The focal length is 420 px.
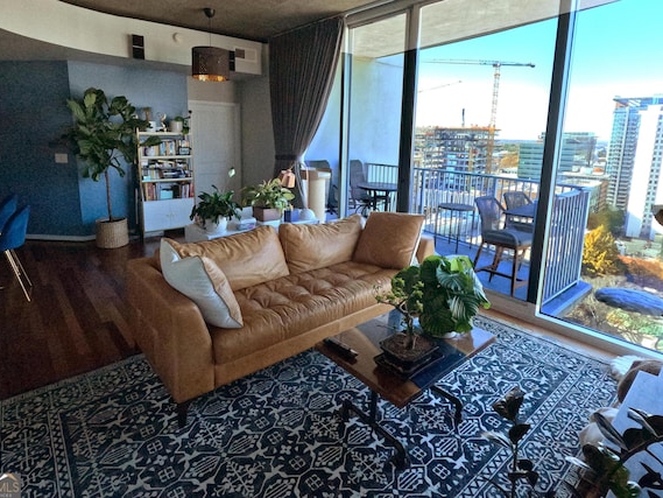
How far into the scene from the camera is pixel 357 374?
1.93 m

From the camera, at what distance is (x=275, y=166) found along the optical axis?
5.96m

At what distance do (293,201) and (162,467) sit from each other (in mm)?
4072

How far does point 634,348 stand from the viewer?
3.02m

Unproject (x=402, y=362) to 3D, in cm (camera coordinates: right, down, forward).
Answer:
(32, 51, 191)

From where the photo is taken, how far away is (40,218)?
5.60 metres

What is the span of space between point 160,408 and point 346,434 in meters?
1.02

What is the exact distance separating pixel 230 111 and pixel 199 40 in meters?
1.48

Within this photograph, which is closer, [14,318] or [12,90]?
[14,318]

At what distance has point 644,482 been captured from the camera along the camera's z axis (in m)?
0.86

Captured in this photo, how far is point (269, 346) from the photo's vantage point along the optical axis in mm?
2405

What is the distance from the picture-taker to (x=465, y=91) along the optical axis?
4.11 meters

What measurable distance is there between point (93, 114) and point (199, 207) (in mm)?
2827

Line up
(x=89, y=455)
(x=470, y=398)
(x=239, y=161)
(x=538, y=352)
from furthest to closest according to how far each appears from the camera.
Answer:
(x=239, y=161)
(x=538, y=352)
(x=470, y=398)
(x=89, y=455)

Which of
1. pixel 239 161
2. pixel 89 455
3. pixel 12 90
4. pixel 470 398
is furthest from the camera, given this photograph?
pixel 239 161

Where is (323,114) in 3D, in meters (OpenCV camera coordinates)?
(-0.10, -1.66, 5.21)

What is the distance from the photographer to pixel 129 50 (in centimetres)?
501

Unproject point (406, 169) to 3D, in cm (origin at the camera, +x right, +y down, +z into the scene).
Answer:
(77, -82, 441)

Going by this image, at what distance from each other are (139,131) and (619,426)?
5852 millimetres

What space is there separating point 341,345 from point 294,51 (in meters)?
4.45

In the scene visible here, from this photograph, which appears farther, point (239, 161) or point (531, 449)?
point (239, 161)

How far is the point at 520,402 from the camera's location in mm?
1024
